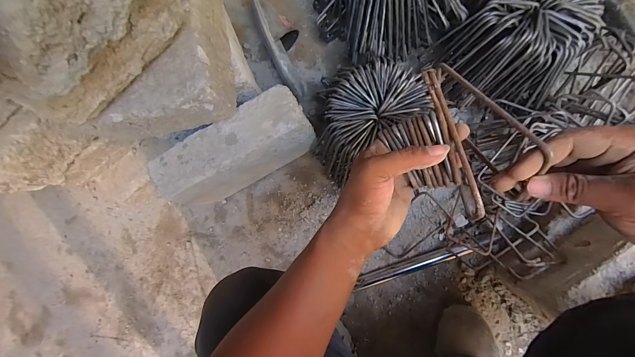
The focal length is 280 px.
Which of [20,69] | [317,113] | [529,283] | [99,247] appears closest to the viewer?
[20,69]

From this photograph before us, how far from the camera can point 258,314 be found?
0.816 feet

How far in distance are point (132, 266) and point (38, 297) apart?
318mm

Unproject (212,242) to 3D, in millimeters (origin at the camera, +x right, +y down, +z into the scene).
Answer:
(-243, 149, 648)

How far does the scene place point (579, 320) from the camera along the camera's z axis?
0.308 meters

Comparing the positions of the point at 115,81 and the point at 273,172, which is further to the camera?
the point at 273,172

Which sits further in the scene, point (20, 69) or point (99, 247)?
point (99, 247)

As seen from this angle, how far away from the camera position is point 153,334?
0.673 m

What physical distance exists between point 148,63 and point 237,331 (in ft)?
1.050

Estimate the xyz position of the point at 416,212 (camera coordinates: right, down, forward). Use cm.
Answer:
(20.7, 7.0, 58.3)

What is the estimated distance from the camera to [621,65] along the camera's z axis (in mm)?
427

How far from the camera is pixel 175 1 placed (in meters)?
0.310

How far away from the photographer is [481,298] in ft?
1.842

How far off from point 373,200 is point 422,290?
1.455 feet

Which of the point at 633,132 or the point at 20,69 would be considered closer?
the point at 633,132

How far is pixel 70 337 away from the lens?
73.2 cm

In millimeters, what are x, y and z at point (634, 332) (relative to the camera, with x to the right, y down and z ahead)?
(300, 145, 264)

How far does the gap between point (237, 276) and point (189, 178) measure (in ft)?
0.632

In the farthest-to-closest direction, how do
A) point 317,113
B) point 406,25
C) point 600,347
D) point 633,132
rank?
point 317,113 > point 406,25 > point 600,347 > point 633,132

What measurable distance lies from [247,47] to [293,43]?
109mm

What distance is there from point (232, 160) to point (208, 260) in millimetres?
326

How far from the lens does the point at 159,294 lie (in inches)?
26.38

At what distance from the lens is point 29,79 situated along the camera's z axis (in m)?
0.236
